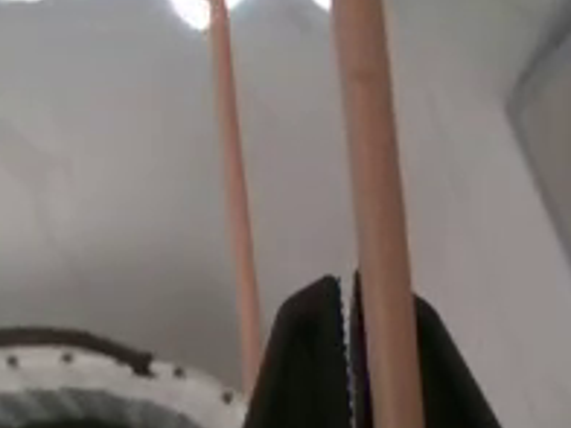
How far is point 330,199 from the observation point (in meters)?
1.254

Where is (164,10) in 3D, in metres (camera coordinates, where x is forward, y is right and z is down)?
(1.326, -0.167, -0.273)

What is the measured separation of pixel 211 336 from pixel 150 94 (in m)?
0.337

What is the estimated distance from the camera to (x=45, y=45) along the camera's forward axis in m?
1.277

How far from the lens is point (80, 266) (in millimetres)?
1178

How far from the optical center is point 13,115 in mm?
1233

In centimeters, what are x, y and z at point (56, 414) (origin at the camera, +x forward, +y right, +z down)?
(89.0, -22.2, 19.4)

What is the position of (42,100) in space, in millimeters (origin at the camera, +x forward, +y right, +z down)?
(1248, -318, -144)

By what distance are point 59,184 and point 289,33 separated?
1.273ft

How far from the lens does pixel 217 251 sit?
3.954 ft

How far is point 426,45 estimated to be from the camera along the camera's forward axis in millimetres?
1388

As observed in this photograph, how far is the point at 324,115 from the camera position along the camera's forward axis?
4.269ft

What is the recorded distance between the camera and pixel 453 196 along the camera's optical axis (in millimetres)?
1302

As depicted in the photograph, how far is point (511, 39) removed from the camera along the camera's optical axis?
1418mm
